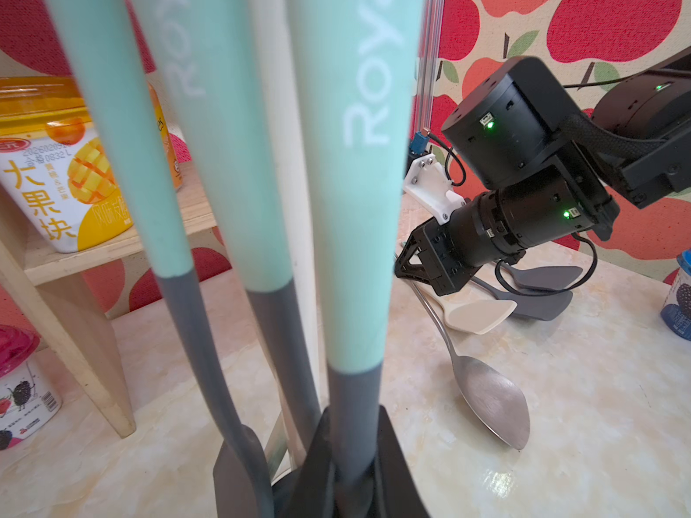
closer to camera: the spot at (110,318) or the spot at (438,349)?
a) the spot at (438,349)
b) the spot at (110,318)
a)

Checking: how far is the spot at (60,96) from my camera right now?
a) 412 mm
b) 779 mm
c) 218 mm
c)

If I drew a straight line from the spot at (59,258) to the spot at (110,318), how long would it be?
a) 958 mm
b) 550 mm
c) 1668 mm
d) 316 mm
d)

Estimate depth: the spot at (503,440).
a) 318 mm
b) 181 mm
c) 103 mm
a)

the depth at the spot at (540,417)?
a) 207 mm
b) 559 mm
c) 340 mm
c)

Of the spot at (538,68) and the spot at (59,258), which lies nearer to the camera?
a) the spot at (538,68)
b) the spot at (59,258)
a)

Distance from the spot at (438,349) to the spot at (60,96)?
a) 259 mm
b) 459 mm
b)

